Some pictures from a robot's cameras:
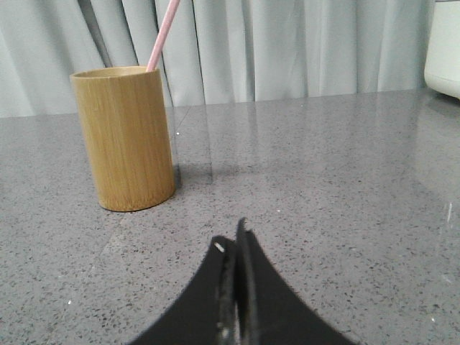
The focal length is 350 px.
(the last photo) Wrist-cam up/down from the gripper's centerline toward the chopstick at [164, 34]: up
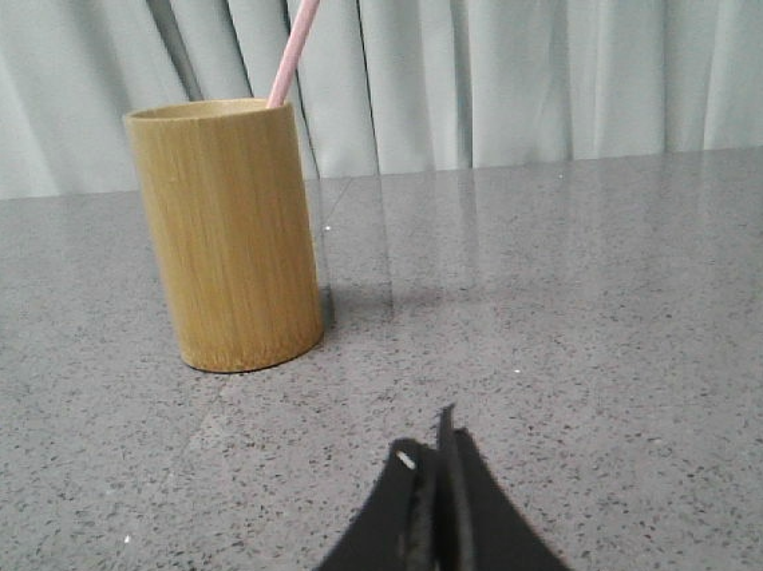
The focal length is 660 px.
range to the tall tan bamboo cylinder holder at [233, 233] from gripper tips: 23.3 cm
